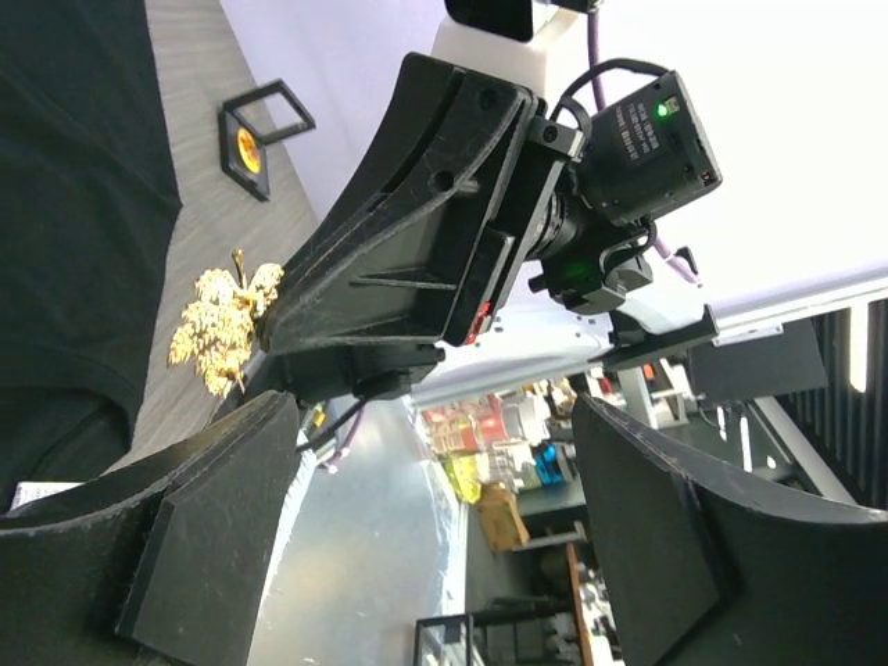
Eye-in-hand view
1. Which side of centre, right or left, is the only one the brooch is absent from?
Right.
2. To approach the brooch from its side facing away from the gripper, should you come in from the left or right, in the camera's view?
Left.
